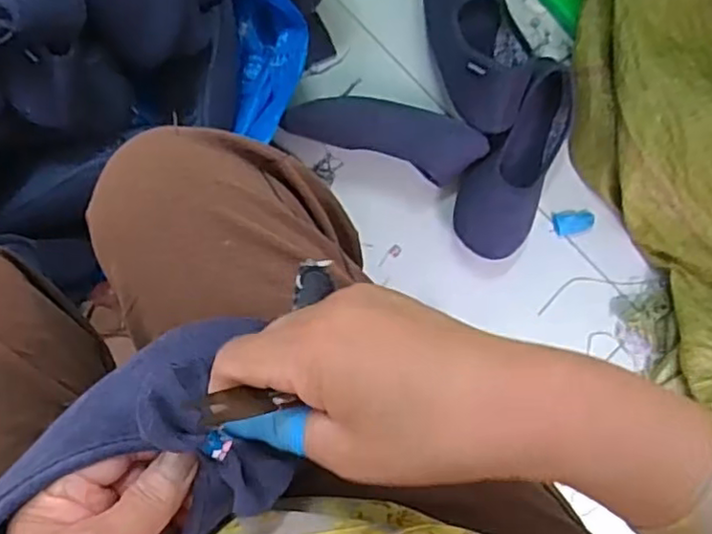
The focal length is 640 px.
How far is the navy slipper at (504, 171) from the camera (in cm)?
77.7
